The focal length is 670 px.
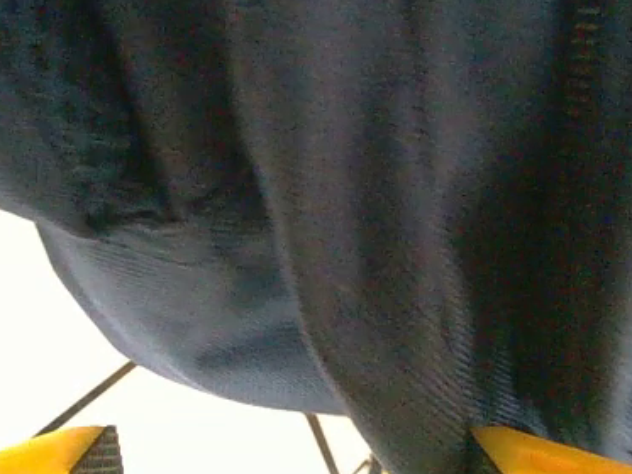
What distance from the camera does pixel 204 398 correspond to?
160 mm

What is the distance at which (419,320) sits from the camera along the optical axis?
81 mm

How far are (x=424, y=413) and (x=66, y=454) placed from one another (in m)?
0.044

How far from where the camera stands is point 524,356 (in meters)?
0.102

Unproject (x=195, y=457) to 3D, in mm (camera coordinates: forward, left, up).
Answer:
(165, 30, -54)

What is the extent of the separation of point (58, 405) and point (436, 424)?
0.265ft

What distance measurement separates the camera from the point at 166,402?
0.152 m

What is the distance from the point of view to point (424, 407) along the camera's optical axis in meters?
0.087

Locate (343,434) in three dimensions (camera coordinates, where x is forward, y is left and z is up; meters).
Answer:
(0.207, -0.008, -0.060)

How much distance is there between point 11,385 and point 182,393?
41 mm

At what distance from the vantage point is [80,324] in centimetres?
13.0

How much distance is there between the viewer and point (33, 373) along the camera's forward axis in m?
0.127

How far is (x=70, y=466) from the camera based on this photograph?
75mm

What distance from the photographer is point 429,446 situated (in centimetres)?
9.0

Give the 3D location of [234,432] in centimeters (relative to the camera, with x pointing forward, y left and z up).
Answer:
(17.2, 2.1, -5.0)
